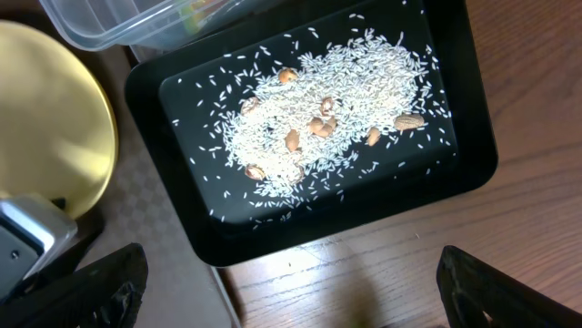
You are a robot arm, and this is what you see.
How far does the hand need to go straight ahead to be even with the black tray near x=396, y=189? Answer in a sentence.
The fingertips would draw even with the black tray after a forward move of 17.8 cm.
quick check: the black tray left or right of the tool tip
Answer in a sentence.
Horizontally, the black tray is offset from the gripper to the right.
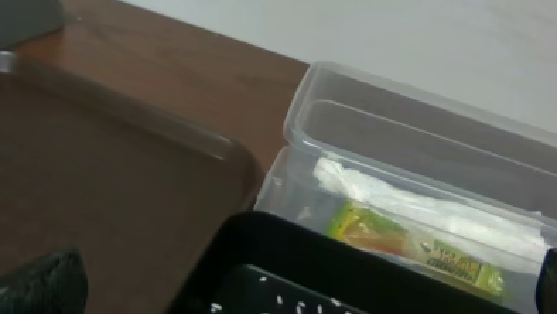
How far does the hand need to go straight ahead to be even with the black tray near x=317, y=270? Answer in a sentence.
The fingertips would draw even with the black tray near x=317, y=270 after a forward move of 16.1 cm.
